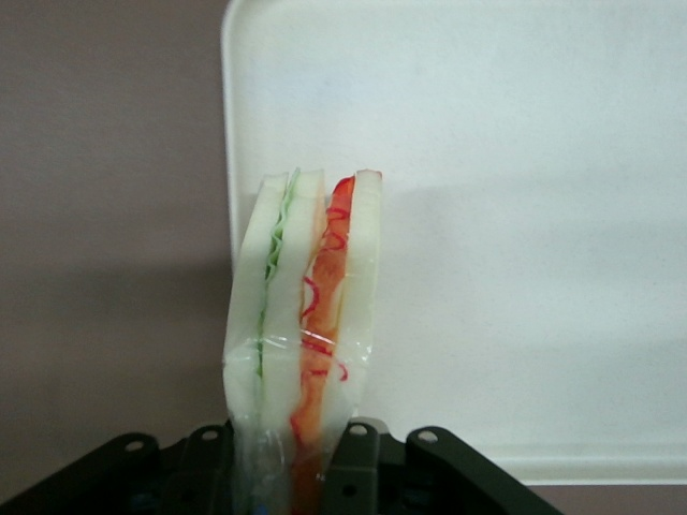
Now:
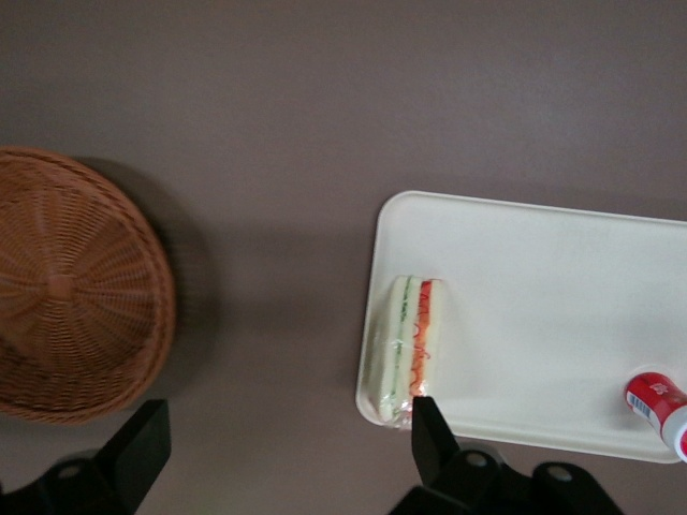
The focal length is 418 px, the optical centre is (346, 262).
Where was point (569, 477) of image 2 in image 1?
on the gripper
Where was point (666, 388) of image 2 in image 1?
out of view
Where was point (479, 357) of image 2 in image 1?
[477, 324]
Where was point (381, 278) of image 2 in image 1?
[255, 183]
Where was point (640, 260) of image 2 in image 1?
out of view
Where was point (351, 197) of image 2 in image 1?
[163, 12]
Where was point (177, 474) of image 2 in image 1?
out of view
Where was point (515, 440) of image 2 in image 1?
[568, 478]
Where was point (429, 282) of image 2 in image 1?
[351, 179]
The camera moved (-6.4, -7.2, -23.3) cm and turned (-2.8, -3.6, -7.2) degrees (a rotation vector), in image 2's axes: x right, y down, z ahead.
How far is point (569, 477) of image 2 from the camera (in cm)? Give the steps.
Match in image 1: it moves with the camera, so can't triangulate
Depth by eye ≈ 9.5 cm
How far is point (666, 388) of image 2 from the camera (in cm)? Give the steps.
Match in image 1: out of view, so can't triangulate
Depth by eye ≈ 41.9 cm
